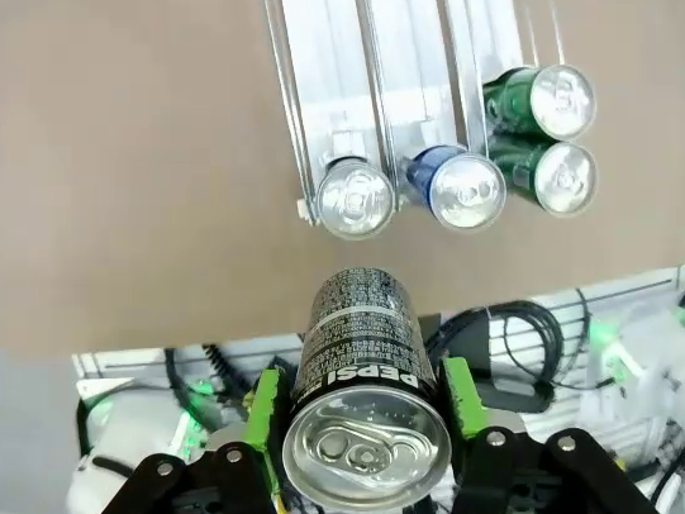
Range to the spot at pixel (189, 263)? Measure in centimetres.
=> Its depth is about 44.8 cm.
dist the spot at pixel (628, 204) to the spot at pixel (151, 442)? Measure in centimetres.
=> They're about 67.9 cm apart.
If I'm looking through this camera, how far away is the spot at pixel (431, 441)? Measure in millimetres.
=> I'd say 119 mm.
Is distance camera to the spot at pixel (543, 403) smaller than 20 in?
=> no
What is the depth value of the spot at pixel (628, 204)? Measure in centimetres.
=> Estimated at 43.6 cm.
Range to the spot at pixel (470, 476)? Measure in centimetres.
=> 8.8 cm.
